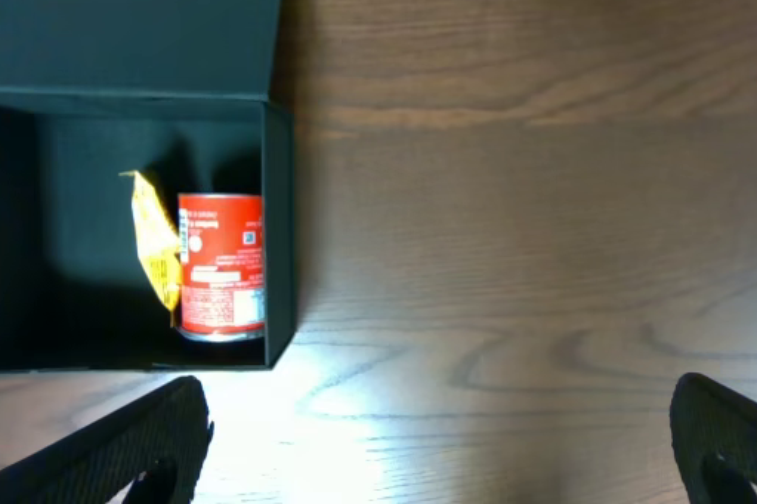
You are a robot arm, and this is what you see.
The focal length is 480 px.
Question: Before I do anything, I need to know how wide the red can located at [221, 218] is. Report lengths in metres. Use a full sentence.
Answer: The physical width of the red can located at [221, 218] comes out to 0.053 m.

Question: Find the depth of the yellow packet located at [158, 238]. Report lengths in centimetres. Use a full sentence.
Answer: The distance from the camera to the yellow packet located at [158, 238] is 34.4 cm.

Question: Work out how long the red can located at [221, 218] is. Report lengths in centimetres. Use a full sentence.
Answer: The maximum extent of the red can located at [221, 218] is roughly 9.9 cm.

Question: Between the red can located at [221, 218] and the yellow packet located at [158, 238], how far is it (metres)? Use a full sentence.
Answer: The distance from the yellow packet located at [158, 238] to the red can located at [221, 218] is 0.061 m.

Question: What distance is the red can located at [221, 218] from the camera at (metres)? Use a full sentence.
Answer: Measured from the camera, the red can located at [221, 218] is 0.322 m away.

